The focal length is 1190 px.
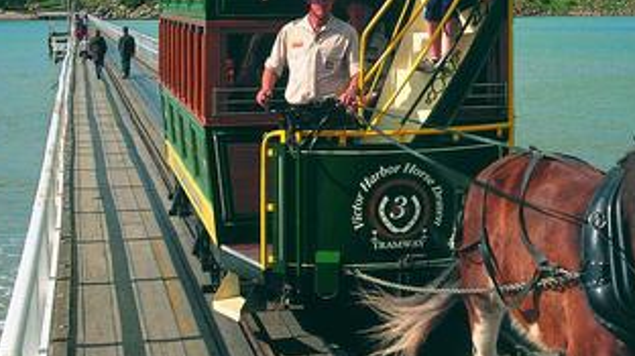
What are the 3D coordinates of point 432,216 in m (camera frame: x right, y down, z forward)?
(0.84, 0.28, 8.68)

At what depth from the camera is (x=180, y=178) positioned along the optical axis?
1330cm

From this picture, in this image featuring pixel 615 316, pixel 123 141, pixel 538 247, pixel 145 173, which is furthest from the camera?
pixel 123 141

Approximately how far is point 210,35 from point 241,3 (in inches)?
13.9

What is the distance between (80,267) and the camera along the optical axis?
40.7 ft

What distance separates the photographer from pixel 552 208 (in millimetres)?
5951

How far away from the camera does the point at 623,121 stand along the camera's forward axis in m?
44.0

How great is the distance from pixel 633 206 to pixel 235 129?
16.7 feet

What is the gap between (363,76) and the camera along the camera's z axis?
8450 mm

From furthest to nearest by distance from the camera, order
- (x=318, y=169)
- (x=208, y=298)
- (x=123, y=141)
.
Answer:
(x=123, y=141) → (x=208, y=298) → (x=318, y=169)

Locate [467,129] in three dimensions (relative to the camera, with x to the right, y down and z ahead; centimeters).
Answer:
(112, -36, 881)

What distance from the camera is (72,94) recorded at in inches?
1300

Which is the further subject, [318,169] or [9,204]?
[9,204]

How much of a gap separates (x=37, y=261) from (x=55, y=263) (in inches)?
171

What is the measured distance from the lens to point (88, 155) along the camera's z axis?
22068 mm

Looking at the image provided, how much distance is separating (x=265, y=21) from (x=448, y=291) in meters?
3.35

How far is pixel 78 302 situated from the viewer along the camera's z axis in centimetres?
1082

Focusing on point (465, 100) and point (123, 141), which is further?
point (123, 141)

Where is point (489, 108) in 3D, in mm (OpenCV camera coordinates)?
(1327, -534, 9092)

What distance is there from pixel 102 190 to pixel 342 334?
9.39 meters

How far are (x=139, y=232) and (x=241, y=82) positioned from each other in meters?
5.22

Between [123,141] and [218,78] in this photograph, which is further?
[123,141]

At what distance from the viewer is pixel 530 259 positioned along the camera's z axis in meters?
6.08
